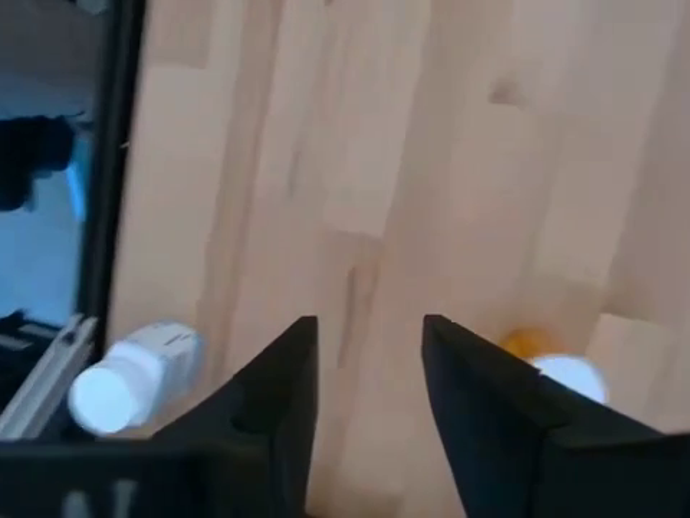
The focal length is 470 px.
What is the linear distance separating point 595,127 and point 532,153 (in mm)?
39

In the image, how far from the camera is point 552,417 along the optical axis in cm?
6.1

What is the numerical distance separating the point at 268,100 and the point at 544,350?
0.23m

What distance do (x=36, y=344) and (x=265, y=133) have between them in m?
0.39

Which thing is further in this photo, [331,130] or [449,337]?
[331,130]

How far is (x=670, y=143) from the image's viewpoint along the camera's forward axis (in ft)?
0.90

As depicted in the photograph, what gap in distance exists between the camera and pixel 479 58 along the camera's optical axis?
0.932 ft

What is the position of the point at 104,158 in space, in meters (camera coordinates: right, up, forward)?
(-0.173, 0.072, 0.328)

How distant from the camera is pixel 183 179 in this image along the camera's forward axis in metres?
0.32

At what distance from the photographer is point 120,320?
34.6 cm

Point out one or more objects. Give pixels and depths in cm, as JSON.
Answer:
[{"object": "white bottle", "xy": [132, 377], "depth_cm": 26.5}]

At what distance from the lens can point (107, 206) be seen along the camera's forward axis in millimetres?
332

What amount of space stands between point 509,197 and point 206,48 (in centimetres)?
22.4

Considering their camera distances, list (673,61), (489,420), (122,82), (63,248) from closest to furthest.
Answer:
1. (489,420)
2. (673,61)
3. (122,82)
4. (63,248)

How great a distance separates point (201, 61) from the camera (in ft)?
1.02

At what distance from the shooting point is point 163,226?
13.04 inches

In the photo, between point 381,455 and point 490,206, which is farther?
point 381,455

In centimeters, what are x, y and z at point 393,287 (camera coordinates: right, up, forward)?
(3.2, -1.8, 30.8)
